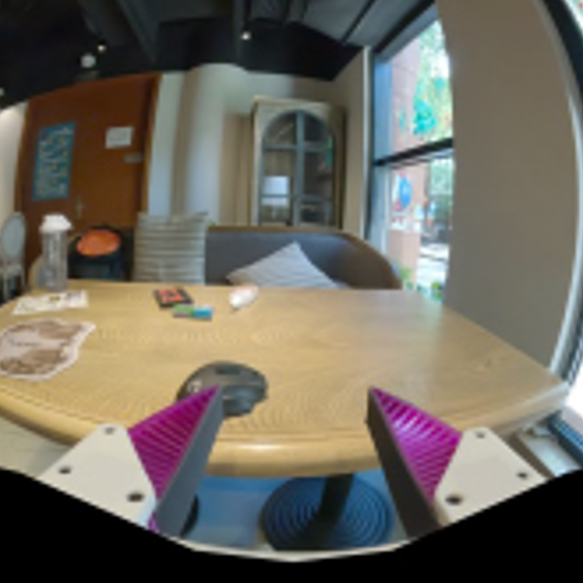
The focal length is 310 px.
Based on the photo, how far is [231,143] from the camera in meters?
2.80

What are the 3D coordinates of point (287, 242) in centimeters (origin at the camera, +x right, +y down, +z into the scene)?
(-2.1, -29.0, 180.3)

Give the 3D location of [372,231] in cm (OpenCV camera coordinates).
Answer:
(67.5, -49.6, 247.7)

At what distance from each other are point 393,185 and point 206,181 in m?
1.74

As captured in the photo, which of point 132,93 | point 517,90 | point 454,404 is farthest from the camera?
point 132,93

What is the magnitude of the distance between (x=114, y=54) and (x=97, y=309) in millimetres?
3402

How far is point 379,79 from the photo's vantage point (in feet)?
6.79

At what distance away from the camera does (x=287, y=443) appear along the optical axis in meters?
0.29

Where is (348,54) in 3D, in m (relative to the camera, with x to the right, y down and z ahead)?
(0.553, -2.315, 2.332)

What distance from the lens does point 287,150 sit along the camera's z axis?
2.60 metres

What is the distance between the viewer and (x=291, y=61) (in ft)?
8.54

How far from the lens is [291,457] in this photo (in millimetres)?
280

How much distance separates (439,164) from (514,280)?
1.05 metres

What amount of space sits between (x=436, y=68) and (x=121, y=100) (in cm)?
309.1

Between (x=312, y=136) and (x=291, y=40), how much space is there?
1.21m

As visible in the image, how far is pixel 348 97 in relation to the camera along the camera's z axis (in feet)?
8.14

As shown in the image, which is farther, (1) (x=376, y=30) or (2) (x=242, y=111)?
(2) (x=242, y=111)

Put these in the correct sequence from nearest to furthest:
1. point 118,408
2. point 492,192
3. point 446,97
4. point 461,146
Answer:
point 118,408
point 492,192
point 461,146
point 446,97

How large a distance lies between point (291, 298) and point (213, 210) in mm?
2364

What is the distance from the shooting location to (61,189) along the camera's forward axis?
8.699ft

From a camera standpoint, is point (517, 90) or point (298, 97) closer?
point (517, 90)

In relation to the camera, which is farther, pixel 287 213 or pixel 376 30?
pixel 287 213

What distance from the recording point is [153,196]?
9.387 feet
